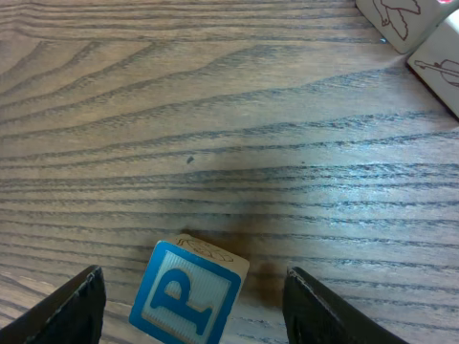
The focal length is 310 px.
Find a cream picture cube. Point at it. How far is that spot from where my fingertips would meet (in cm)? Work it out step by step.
Where the fingertips would meet: pixel (191, 284), depth: about 9.5 cm
Cream picture cube: pixel (193, 273), depth: about 9.6 cm
Forward = object depth - fingertip depth = 9.6 - 9.5 = 0.1 cm
Right of the fingertips: about 0.1 cm
Down from the fingertips: about -0.3 cm
Distance = sqrt(forward^2 + right^2 + down^2) = sqrt(0.1^2 + 0.1^2 + (-0.3)^2) = 0.3 cm
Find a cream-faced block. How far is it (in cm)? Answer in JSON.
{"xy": [406, 19], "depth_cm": 10.7}
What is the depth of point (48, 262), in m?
0.145
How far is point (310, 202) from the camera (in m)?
0.120
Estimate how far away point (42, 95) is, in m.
0.159
